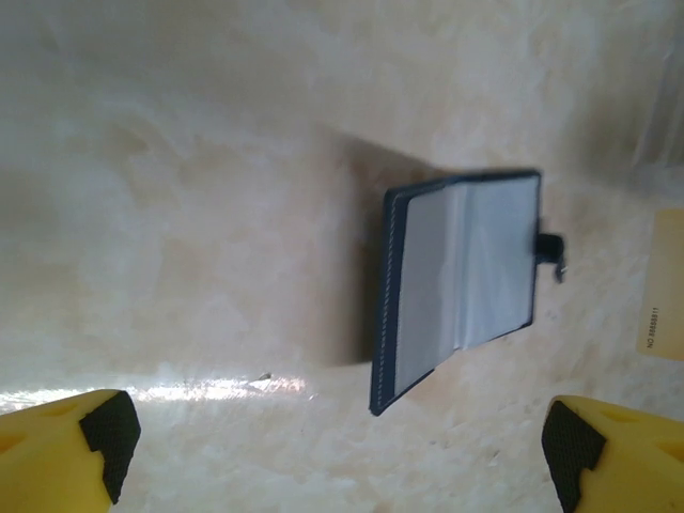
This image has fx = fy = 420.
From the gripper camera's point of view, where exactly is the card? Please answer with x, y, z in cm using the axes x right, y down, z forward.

18.3, 1.3, 22.7

